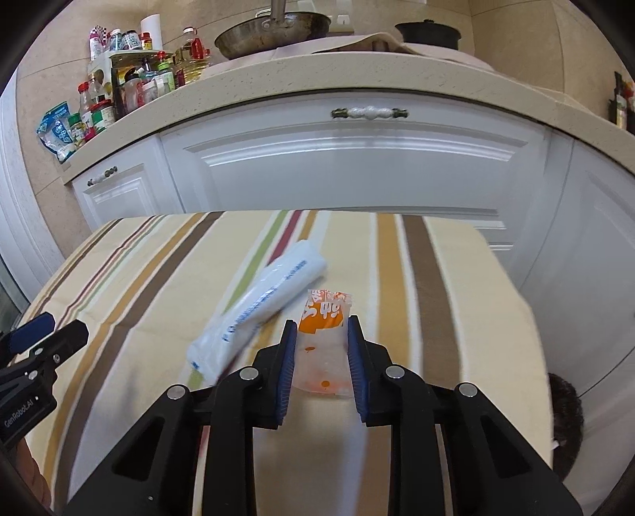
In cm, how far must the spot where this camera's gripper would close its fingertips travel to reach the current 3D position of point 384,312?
7.2

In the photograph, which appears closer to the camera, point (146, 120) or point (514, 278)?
point (146, 120)

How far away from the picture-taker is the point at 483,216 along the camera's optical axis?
43.8cm

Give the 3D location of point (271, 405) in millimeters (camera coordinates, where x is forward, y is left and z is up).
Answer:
(67, 16, -44)

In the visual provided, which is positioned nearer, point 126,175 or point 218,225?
point 218,225

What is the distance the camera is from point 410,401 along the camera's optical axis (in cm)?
6.2

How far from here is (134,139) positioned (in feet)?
1.066

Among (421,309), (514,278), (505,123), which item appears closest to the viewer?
(421,309)

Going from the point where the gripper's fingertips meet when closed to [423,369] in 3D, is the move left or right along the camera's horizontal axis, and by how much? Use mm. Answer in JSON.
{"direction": "right", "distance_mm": 67}

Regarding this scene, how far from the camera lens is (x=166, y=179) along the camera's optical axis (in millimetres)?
403

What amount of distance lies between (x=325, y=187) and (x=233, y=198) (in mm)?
180

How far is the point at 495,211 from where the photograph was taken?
423 mm

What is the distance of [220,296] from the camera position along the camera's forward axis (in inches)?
8.38

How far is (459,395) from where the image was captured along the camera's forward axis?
0.063m

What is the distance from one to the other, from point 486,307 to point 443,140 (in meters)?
0.314

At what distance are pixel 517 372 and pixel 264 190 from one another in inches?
17.73

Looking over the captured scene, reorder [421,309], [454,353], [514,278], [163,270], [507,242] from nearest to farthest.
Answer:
[454,353] → [421,309] → [163,270] → [507,242] → [514,278]

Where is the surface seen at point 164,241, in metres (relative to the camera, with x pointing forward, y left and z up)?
(0.306, 0.232, 0.037)

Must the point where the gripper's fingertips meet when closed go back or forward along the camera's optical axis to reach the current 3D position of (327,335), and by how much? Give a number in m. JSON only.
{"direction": "back", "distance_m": 0.020}

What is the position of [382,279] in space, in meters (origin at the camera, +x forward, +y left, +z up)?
(0.211, -0.055, -0.012)

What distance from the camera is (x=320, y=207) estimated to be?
1.459ft

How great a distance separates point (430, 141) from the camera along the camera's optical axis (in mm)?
348

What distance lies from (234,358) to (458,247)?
0.796 ft

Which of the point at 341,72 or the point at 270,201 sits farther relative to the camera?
the point at 270,201

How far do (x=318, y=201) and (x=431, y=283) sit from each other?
293 millimetres

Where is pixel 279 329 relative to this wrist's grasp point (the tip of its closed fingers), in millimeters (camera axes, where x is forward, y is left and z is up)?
(50, 33, -11)

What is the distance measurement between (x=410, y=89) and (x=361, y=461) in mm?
430
